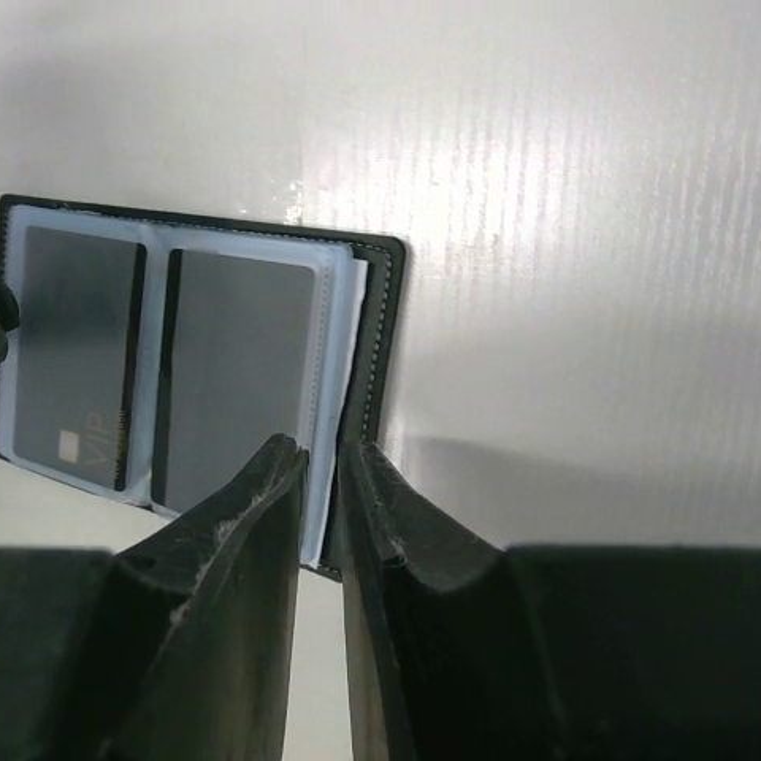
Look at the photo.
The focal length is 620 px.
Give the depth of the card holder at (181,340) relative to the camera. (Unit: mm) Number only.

198

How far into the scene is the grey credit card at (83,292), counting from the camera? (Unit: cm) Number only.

21.4

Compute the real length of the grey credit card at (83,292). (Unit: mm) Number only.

86

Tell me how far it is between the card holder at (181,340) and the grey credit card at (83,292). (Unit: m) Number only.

0.045

